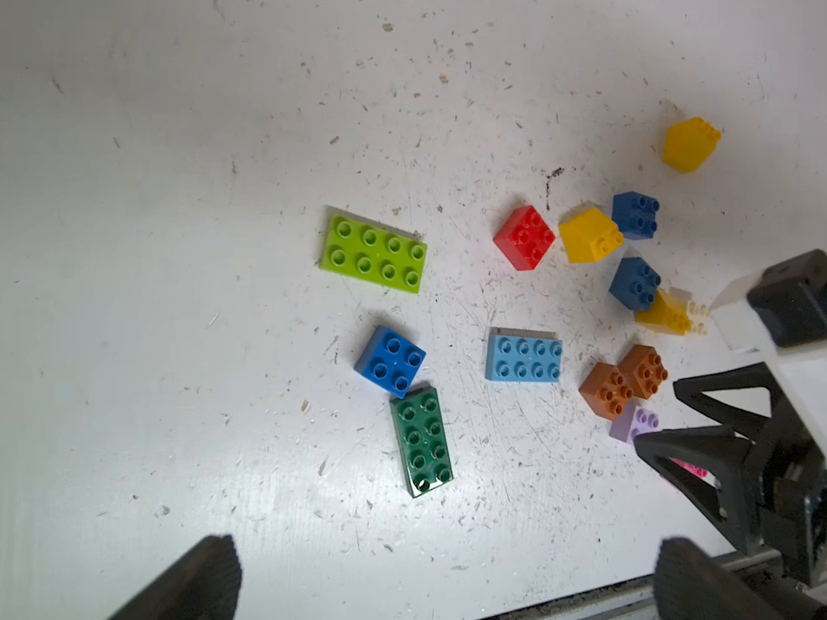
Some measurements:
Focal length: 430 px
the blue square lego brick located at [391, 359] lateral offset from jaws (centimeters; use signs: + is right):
-3
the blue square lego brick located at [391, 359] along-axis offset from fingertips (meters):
0.17
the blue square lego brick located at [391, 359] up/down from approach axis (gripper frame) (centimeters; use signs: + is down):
6
